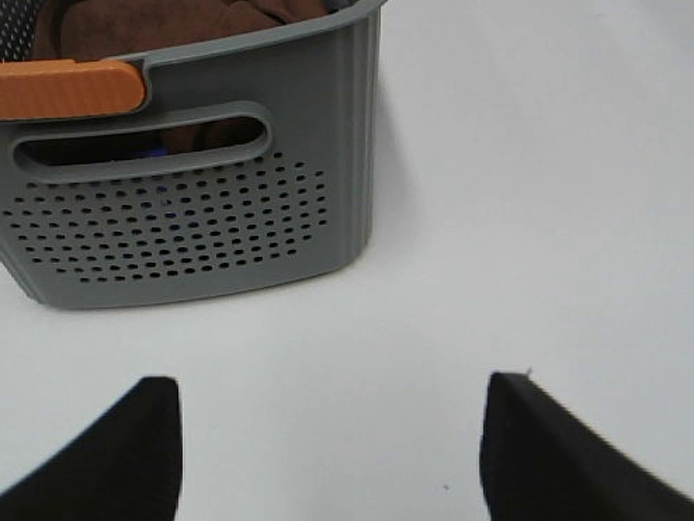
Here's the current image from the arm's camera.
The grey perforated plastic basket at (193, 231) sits 14.9 inches from the camera.
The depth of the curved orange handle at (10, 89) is 11.2 inches.
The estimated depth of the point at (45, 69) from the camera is 11.1 inches.
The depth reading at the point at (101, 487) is 3.3 inches.
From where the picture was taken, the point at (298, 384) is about 15.8 inches away.
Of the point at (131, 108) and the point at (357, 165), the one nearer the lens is the point at (131, 108).
